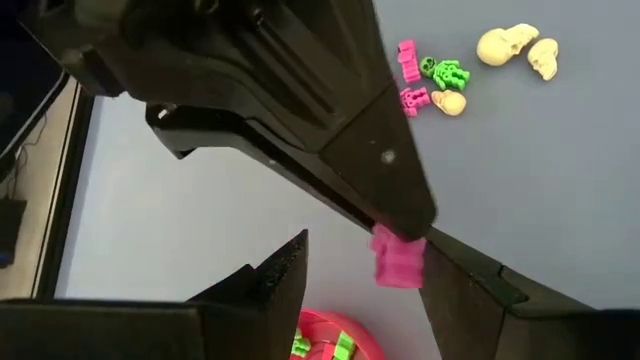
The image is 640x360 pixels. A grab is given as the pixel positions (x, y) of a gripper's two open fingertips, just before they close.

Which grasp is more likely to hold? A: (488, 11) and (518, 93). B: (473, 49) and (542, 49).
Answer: A

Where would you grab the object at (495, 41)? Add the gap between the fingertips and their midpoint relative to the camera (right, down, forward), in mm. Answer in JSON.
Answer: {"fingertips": [[501, 23], [511, 79]], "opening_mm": 42, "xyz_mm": [121, -88, 212]}

